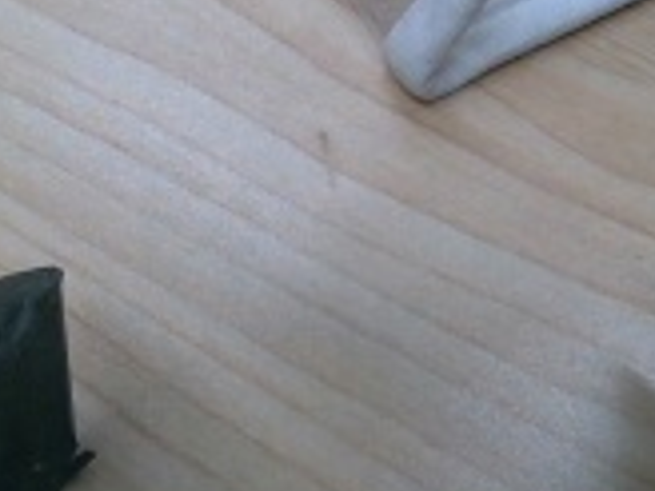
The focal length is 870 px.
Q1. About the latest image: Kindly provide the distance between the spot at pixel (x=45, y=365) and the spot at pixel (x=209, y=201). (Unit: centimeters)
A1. around 4.3cm

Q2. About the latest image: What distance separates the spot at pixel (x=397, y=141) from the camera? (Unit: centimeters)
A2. around 12.6cm

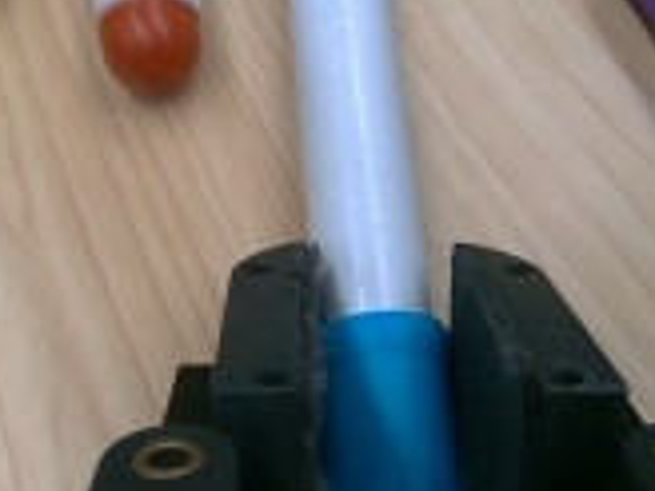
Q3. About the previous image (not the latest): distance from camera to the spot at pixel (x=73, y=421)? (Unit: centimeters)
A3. around 10.2cm

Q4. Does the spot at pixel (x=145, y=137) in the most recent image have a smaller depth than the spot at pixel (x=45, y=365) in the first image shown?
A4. no

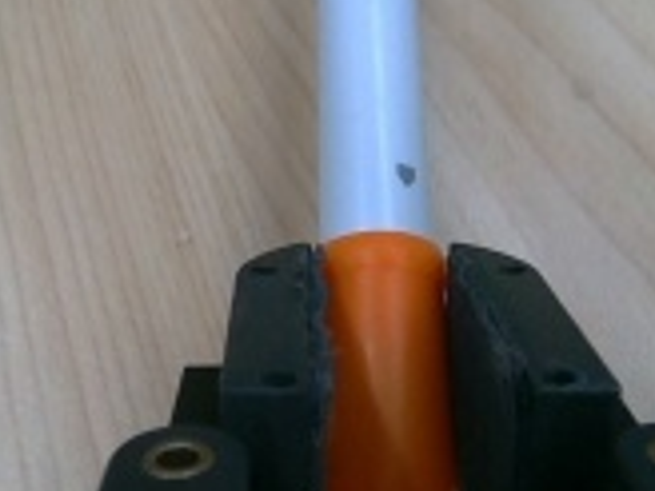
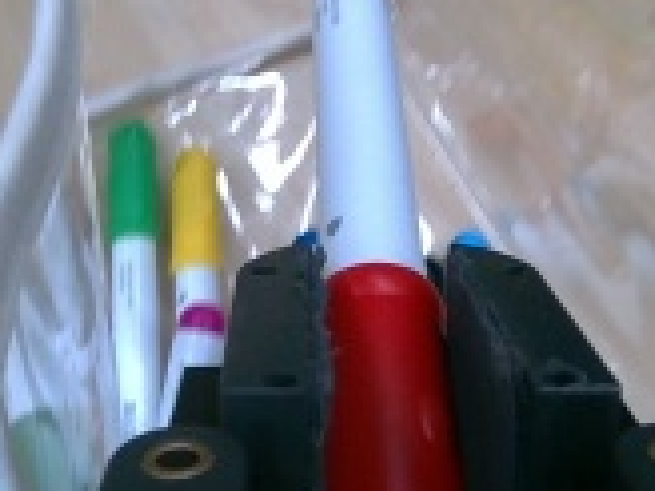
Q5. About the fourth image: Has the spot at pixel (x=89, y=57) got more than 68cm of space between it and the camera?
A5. no

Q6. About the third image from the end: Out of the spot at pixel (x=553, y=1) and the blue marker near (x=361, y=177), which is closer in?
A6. the blue marker near (x=361, y=177)

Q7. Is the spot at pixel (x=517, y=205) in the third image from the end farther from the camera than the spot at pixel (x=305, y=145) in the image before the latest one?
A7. no

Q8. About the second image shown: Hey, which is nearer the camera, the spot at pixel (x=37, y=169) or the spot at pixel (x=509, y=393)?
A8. the spot at pixel (x=509, y=393)

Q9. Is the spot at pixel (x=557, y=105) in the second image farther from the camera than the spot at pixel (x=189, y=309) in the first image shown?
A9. yes

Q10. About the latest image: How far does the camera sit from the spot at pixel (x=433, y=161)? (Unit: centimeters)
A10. around 32.2cm

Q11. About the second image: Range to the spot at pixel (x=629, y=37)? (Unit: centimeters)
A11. around 13.9cm

